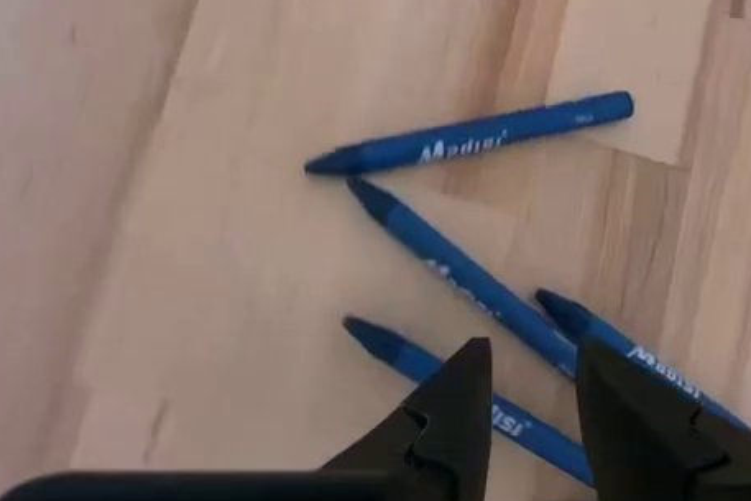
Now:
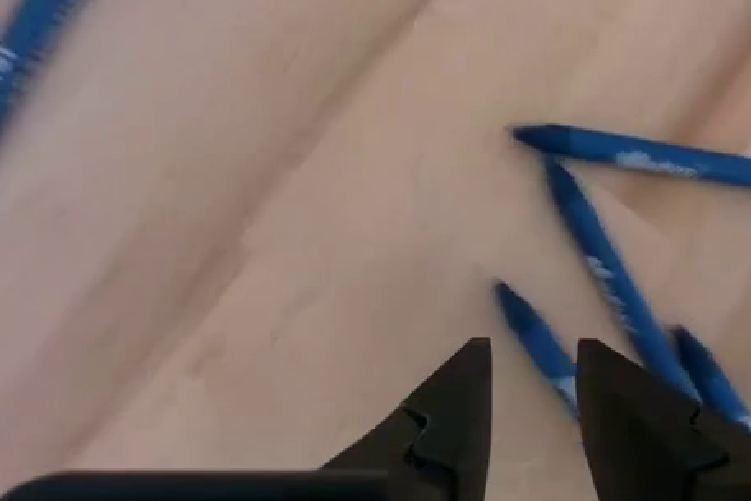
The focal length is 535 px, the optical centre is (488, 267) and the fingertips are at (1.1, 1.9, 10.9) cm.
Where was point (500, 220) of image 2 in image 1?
[328, 258]
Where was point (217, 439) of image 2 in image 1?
out of view
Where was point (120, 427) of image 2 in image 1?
out of view
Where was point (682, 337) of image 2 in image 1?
[546, 299]
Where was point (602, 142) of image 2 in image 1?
[399, 145]
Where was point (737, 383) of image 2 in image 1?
[618, 322]
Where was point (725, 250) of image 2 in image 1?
[560, 200]
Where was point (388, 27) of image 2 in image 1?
[145, 111]
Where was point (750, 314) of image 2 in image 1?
[605, 251]
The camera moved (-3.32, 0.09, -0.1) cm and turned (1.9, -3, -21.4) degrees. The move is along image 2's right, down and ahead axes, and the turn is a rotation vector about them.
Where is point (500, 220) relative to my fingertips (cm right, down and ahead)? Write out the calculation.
Match in image 1: (328, 258)
Lens distortion: small
Corrected for the turn = (328, 258) rotated by (-1.9, 3, 21.4) degrees = (368, 224)
Disparity in x = 368 - 500 = -132 px
Pixels from centre = 368 - 488 = -120 px
Depth = (focal length * move right - pixels from centre * move ahead) / disparity = (535 * (-3.32) - (-120) * (-0.1)) / (-132) = (-1776.2 - 12) / (-132) = -1788.2 / (-132) = 13.5 cm
Right of the camera = (x - centre x) * depth / focal length = (500 - 488) * 13.5 / 535 = 0.3 cm
Down from the camera = (y - centre y) * depth / focal length = (220 - 267) * 13.5 / 535 = -1.2 cm
From the fingertips = (right, down, depth) - fingertips = (0.3, -1.2, 13.5) - (1.1, 1.9, 10.9) = (-0.8, -3.1, 2.6) cm
Between the fingers? no
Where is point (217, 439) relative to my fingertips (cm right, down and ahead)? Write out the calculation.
Match in image 1: out of view, so can't triangulate
Estimated depth ≈ 12.1 cm
Right of the camera = (x - centre x) * depth / focal length = (217 - 488) * 12.1 / 535 = -6.1 cm
Down from the camera = (y - centre y) * depth / focal length = (439 - 267) * 12.1 / 535 = 3.9 cm
From the fingertips = (right, down, depth) - fingertips = (-6.1, 3.9, 12.1) - (1.1, 1.9, 10.9) = (-7.2, 2.0, 1.2) cm
Between the fingers? no
